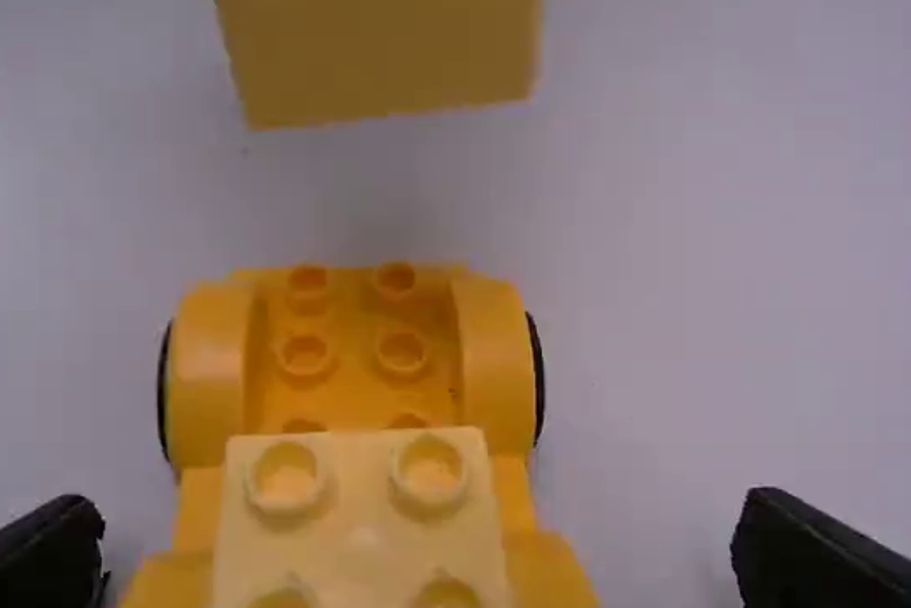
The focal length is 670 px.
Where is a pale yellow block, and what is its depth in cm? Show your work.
Position in the image: (359, 558)
Edges: (215, 556), (503, 556)
Span in the image = 503 - 215 = 288 px
True span ~ 3.2 cm
Depth = focal length * true span / span in the image = 670 * 3.2 / 288 = 7.4 cm
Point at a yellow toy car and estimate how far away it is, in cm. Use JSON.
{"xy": [353, 410], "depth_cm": 10.6}
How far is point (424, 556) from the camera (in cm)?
7.4
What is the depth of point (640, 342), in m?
0.147
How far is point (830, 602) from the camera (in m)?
0.074
